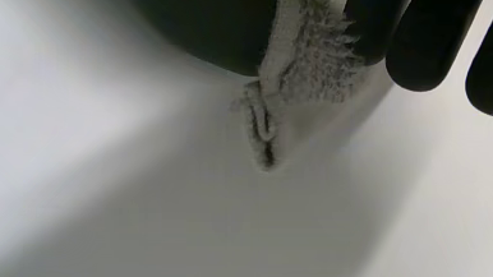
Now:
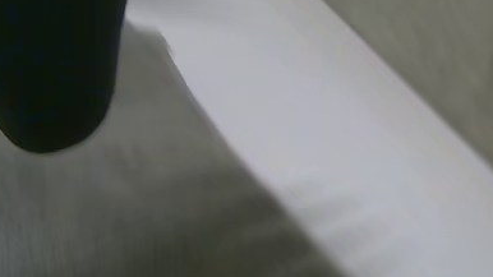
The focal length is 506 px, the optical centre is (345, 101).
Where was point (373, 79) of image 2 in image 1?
out of view
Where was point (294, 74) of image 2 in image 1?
out of view
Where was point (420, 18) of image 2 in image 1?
out of view
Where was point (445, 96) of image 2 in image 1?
out of view
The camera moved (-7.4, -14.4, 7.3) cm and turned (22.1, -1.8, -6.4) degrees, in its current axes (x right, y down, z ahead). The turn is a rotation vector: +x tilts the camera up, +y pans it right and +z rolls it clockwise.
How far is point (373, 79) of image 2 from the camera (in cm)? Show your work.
In image 1: out of view, so can't triangulate
Estimated depth ≈ 66.3 cm
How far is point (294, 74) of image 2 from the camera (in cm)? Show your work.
In image 1: out of view, so can't triangulate
Estimated depth ≈ 56.1 cm
